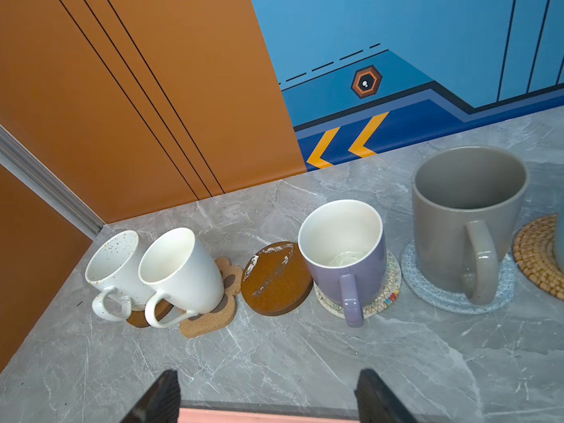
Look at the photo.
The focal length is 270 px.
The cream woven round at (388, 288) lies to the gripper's right.
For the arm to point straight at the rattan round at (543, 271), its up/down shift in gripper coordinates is 0.063 m down.
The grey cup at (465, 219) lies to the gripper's right.
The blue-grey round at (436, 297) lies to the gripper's right.
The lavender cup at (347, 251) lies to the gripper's right.
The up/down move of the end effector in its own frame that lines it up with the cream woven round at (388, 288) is 0.108 m down.
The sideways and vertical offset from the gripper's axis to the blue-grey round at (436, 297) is 0.176 m right and 0.098 m down.
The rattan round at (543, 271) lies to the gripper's right.
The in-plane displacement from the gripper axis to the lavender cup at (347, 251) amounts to 0.101 m right and 0.092 m down.
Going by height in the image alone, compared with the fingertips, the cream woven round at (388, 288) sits higher.
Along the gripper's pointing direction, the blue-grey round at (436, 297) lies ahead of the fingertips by 0.158 m.
